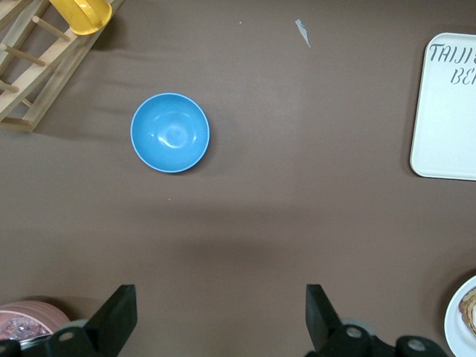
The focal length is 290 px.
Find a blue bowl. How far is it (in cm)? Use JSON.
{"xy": [170, 133], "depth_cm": 52.8}
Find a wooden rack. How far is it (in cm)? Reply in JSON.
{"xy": [36, 59], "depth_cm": 44.2}
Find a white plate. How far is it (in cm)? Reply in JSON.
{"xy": [455, 320], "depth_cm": 58.5}
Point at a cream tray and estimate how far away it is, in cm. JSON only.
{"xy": [449, 111], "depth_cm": 54.6}
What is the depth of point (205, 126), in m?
0.50
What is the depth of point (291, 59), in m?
0.53
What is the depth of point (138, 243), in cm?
56.6
